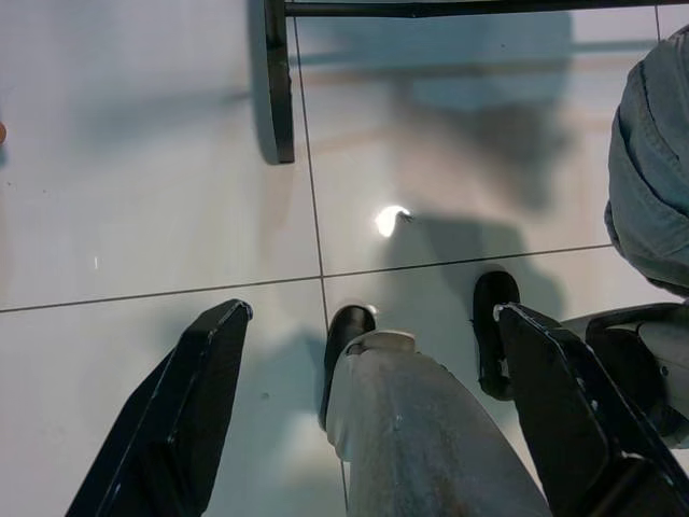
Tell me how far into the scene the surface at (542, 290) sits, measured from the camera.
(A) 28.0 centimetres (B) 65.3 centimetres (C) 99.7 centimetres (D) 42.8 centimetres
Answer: (B) 65.3 centimetres
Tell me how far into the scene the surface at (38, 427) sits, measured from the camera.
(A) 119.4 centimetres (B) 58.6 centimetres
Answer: (B) 58.6 centimetres
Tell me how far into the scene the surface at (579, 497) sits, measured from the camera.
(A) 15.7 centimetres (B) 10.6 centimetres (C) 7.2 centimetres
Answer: (C) 7.2 centimetres
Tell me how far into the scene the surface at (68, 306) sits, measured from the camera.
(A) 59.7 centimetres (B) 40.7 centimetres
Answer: (A) 59.7 centimetres
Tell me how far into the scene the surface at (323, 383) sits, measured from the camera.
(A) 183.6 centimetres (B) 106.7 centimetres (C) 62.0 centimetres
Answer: (C) 62.0 centimetres
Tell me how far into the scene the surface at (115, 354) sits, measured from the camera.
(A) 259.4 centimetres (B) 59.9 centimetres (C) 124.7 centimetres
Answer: (B) 59.9 centimetres
